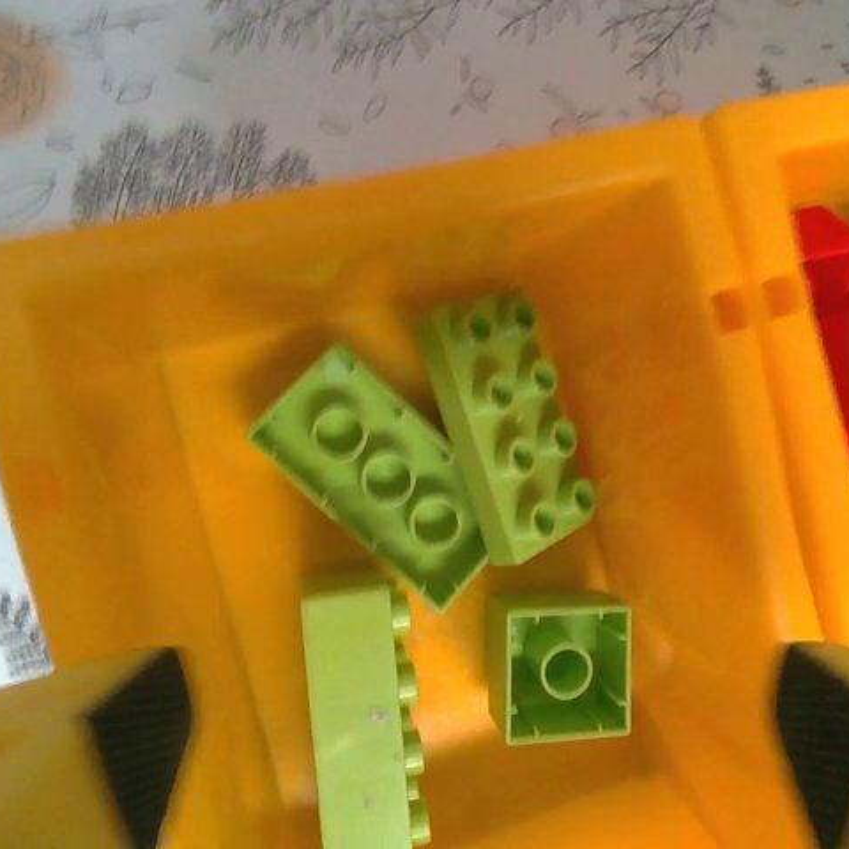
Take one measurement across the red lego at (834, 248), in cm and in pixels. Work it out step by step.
Real size ≈ 2.4 cm
Edges: (828, 209), (844, 301)
Size in pixels = √((844 − 828)² + (301 − 209)²) = 93 px
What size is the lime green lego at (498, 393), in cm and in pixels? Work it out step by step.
Real size ≈ 6.0 cm
Edges: (468, 304), (550, 543)
Size in pixels = √((550 − 468)² + (543 − 304)²) = 253 px
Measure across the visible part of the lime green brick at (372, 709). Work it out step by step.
Real size ≈ 2.2 cm
Edges: (310, 715), (408, 706)
Size in pixels = √((408 − 310)² + (715 − 706)²) = 98 px
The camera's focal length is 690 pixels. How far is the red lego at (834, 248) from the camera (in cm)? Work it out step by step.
Depth = focal length × real size / size in pixels = 690 × 2.4 / 93 = 17.8 cm
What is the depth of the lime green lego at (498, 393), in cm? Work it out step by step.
Depth = focal length × real size / size in pixels = 690 × 6.0 / 253 = 16.4 cm
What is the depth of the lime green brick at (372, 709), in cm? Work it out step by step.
Depth = focal length × real size / size in pixels = 690 × 2.2 / 98 = 15.5 cm
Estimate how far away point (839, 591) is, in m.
0.120
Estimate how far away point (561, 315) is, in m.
0.172
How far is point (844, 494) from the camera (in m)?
0.120
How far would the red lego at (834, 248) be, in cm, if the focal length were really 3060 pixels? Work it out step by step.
Depth = focal length × real size / size in pixels = 3060 × 2.4 / 93 = 79.0 cm
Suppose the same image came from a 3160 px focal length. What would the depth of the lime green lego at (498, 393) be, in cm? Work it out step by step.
Depth = focal length × real size / size in pixels = 3160 × 6.0 / 253 = 74.9 cm
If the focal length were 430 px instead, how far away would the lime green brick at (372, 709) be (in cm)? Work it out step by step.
Depth = focal length × real size / size in pixels = 430 × 2.2 / 98 = 9.7 cm
